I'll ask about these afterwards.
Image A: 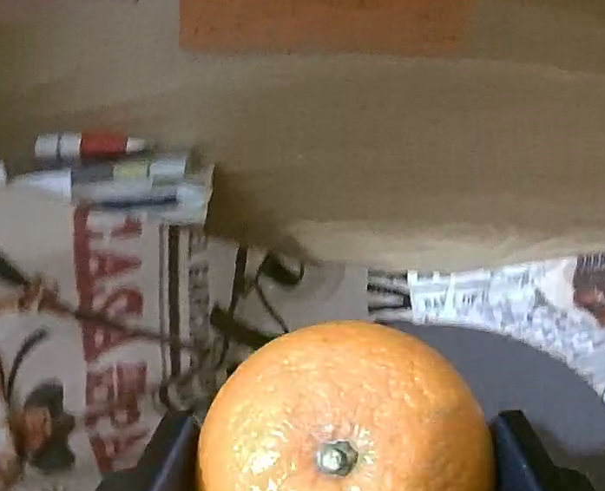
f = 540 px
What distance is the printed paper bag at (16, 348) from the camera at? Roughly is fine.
Somewhere near 11 inches.
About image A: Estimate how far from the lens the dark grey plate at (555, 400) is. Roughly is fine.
12 inches.
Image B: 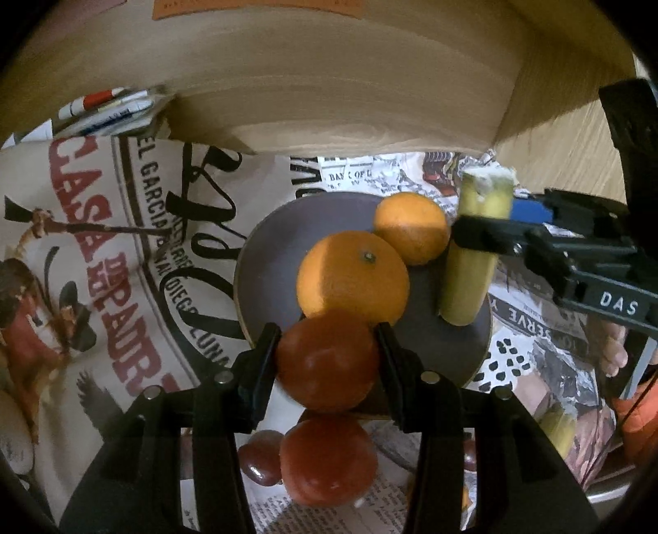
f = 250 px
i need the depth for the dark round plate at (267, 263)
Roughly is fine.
Its depth is about 7 inches.
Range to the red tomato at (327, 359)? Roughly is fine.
About 4 inches from the camera.
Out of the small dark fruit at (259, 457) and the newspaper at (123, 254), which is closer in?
It's the small dark fruit.
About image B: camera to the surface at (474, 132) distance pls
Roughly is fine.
It's roughly 13 inches from the lens.
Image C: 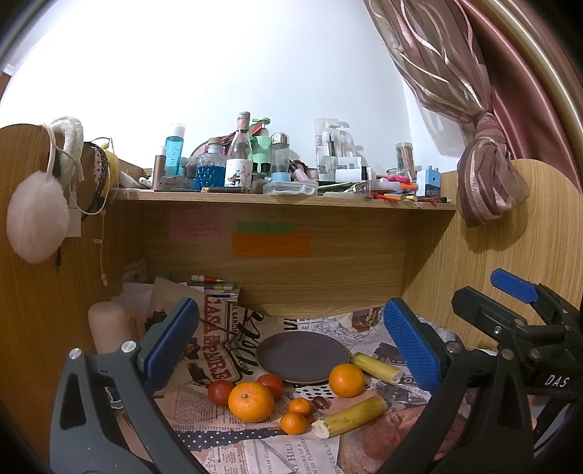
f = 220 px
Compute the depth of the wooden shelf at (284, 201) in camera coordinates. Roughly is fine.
The camera is 14 inches from the wooden shelf at (284, 201).
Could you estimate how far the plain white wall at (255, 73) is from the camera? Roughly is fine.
I'd estimate 22 inches.
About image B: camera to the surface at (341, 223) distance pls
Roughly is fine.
It's 9 inches away.
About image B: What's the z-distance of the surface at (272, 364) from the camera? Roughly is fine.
I'd say 4 inches.
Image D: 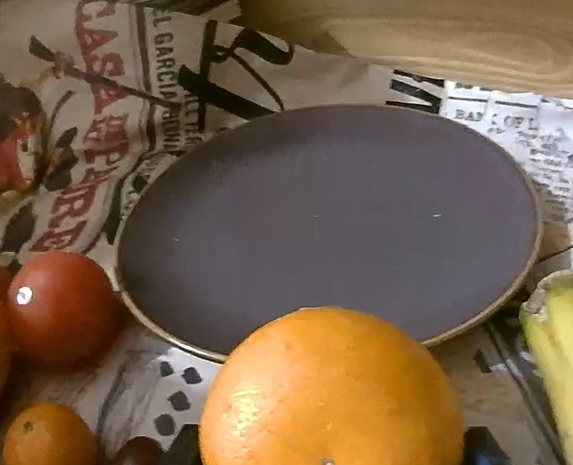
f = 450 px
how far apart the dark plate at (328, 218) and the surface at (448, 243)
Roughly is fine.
About 2 inches, straight-line.
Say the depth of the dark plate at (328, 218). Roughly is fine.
8 inches, roughly.
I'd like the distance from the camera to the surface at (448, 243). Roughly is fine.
It's 7 inches away.
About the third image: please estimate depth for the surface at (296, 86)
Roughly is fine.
23 inches, roughly.
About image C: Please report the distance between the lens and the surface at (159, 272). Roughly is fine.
Estimated at 21 inches.
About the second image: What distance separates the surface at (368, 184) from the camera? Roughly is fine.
It's about 12 inches away.
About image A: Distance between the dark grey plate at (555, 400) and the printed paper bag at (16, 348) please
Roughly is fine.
About 13 inches apart.
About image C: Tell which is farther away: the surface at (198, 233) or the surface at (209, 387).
I'd go with the surface at (198, 233).
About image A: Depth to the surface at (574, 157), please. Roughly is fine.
Estimated at 17 inches.
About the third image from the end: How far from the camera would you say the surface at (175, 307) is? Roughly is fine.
It's 6 inches away.
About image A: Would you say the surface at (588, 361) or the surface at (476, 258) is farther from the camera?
the surface at (476, 258)
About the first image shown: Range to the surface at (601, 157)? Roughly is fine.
The depth is 17 inches.
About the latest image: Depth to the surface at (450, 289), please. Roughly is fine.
About 6 inches from the camera.
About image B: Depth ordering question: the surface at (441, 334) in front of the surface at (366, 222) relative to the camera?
Yes
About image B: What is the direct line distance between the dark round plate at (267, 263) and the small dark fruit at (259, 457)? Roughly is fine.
Best guess: 5 inches.
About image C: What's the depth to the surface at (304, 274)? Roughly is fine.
24 inches or so.
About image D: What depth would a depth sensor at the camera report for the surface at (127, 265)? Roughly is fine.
Estimated at 8 inches.
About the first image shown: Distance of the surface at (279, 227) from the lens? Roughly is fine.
Roughly 17 inches from the viewpoint.
